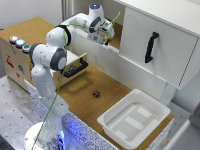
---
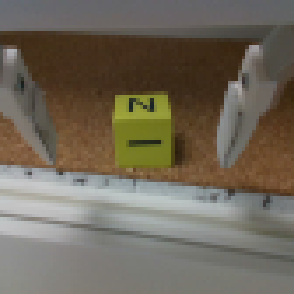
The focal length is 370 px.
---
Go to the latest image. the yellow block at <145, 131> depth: 0.211 m
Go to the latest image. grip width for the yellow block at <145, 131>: 0.032 m
